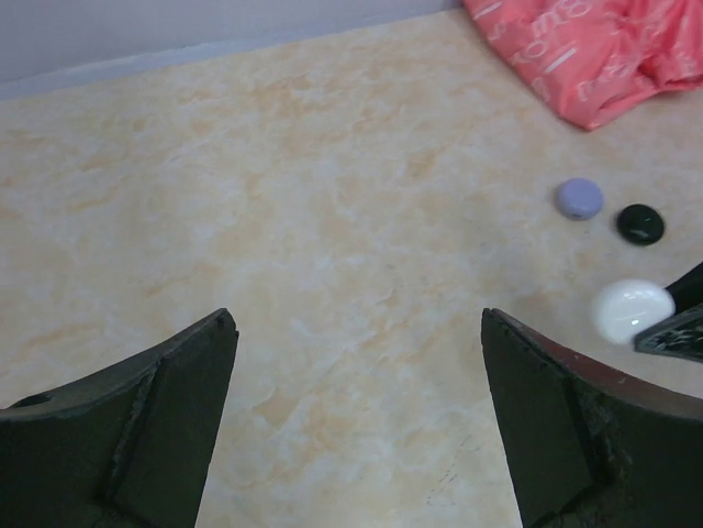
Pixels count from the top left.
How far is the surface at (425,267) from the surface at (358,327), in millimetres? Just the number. 95
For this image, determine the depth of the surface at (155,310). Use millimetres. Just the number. 412
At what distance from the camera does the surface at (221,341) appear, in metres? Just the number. 0.132
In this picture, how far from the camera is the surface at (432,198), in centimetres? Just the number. 48.4
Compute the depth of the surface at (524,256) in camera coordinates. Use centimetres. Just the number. 45.7
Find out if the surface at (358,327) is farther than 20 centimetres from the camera yes
